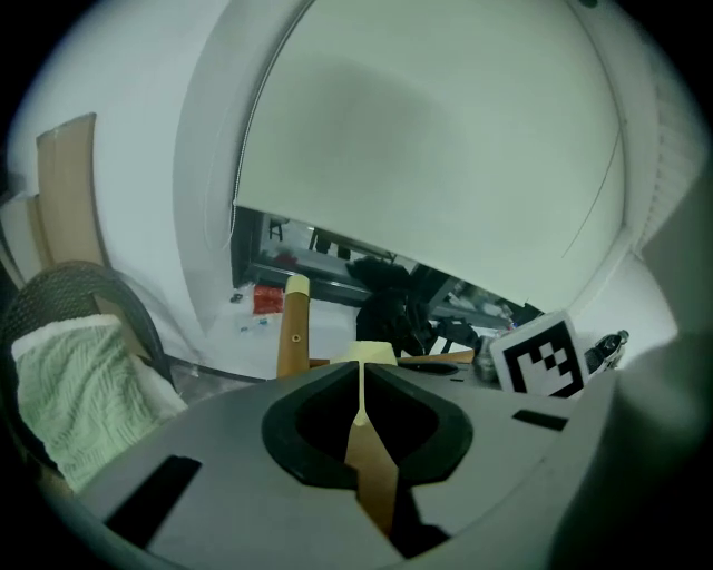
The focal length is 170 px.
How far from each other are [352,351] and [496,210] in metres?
0.692

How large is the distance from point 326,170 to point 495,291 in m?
0.971

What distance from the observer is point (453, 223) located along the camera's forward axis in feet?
1.673

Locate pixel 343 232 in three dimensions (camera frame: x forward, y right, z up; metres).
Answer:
(0.488, -0.045, 0.152)

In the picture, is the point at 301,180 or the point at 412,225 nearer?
the point at 301,180

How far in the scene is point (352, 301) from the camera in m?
0.799

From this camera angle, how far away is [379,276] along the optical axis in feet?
3.034

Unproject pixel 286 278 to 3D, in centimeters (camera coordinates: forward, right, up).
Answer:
(71.8, -32.2, 1.8)

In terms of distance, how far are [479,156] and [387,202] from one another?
336mm

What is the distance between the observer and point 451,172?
1.335ft

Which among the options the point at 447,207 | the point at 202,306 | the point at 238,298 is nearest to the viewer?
the point at 202,306

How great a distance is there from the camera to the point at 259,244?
739mm

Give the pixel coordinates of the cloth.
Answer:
[84, 390]

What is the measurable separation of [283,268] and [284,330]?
69.1cm

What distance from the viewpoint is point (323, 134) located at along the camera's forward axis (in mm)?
324

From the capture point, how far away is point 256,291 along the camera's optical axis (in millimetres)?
632

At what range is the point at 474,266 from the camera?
0.641 metres
